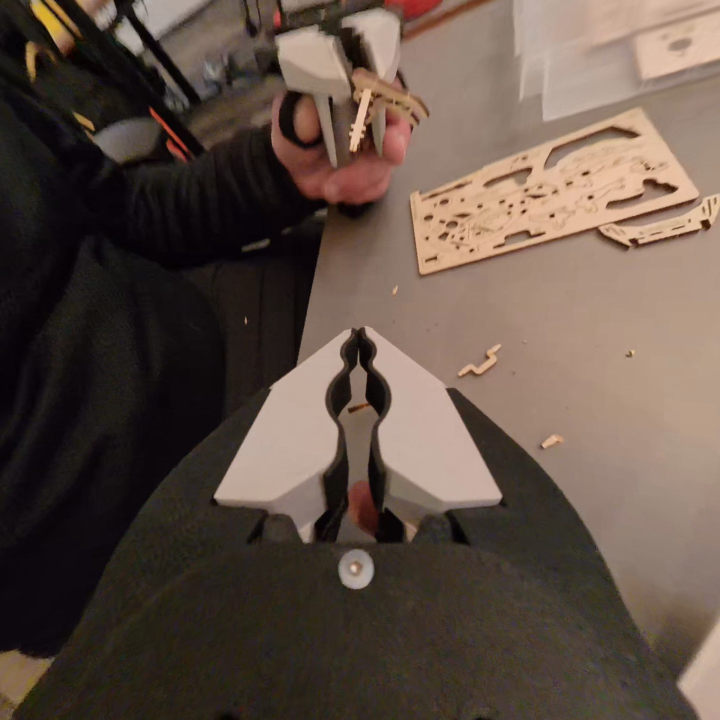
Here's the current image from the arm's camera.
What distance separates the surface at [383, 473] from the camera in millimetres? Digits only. 71
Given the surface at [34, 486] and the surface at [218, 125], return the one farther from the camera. surface at [218, 125]
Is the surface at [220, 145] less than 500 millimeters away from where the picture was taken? yes
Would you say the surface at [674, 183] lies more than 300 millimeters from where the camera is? no
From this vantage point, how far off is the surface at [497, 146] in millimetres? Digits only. 257
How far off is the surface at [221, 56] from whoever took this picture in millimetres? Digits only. 2742
